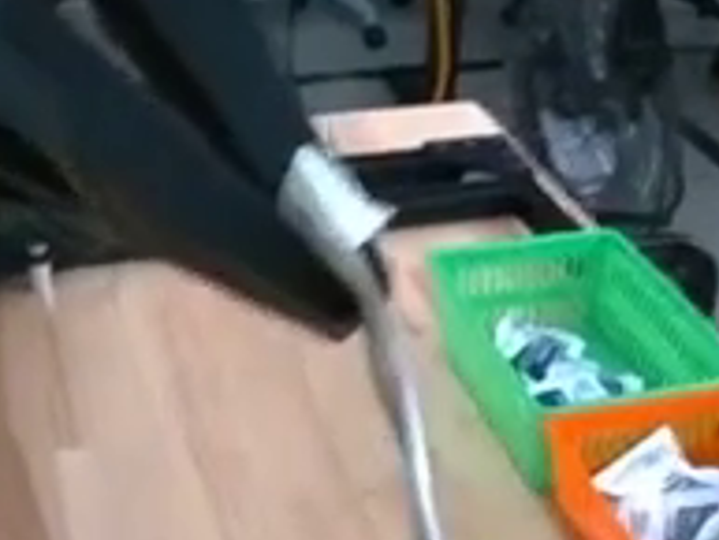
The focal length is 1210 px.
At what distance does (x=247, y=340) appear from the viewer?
67.1 centimetres

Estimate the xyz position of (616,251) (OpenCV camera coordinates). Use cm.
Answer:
(14.0, -0.9, 66.5)

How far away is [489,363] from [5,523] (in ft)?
0.790

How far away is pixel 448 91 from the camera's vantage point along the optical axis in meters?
2.776

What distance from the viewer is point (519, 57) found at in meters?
2.379

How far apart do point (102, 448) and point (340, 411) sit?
0.122 meters

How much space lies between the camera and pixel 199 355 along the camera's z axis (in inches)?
25.77

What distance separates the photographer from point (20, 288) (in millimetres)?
707

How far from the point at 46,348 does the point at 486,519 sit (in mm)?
263

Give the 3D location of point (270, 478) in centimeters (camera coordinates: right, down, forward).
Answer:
(-4.3, 10.0, 57.0)

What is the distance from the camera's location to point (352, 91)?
3164 mm

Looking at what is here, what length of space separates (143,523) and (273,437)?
0.085 metres

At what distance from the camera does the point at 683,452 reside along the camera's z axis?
55.4cm

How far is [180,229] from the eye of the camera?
136mm

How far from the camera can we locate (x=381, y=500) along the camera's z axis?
0.559 meters

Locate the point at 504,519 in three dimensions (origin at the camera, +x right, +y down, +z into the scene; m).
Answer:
(0.067, 0.116, 0.549)

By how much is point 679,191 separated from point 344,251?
8.066 feet
